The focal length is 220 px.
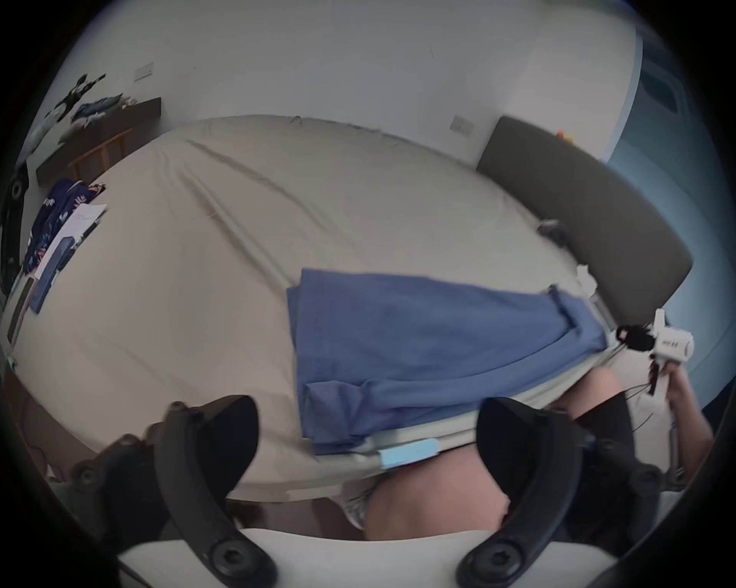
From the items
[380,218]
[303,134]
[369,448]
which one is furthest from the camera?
[303,134]

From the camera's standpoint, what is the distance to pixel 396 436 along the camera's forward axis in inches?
6.20

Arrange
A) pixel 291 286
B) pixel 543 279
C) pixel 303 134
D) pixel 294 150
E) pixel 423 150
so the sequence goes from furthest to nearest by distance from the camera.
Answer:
pixel 423 150
pixel 303 134
pixel 294 150
pixel 543 279
pixel 291 286

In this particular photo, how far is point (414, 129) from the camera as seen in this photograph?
110.7cm

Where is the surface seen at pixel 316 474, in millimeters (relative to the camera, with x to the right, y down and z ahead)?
(-40, 136, 125)

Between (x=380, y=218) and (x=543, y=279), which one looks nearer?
(x=380, y=218)

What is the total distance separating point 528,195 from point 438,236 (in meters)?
1.03

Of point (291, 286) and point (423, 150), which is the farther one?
point (423, 150)

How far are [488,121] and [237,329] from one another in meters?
1.79

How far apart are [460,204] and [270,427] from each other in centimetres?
66.2

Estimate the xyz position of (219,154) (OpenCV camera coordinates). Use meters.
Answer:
(-0.398, -0.377, 0.413)

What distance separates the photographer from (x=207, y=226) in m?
0.24

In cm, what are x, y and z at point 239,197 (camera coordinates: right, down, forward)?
(-21.7, -16.5, 30.2)

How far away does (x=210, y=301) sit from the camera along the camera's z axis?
18.4 centimetres

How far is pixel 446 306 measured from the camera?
0.850 ft

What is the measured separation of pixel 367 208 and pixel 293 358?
11.96 inches

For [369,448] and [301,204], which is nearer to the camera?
[369,448]

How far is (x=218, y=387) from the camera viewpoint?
0.14m

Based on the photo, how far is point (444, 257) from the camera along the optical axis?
34.9 cm

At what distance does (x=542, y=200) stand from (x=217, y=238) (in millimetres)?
1335

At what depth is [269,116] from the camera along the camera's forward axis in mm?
846

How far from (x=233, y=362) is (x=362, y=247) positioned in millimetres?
217

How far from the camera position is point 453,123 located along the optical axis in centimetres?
107.3
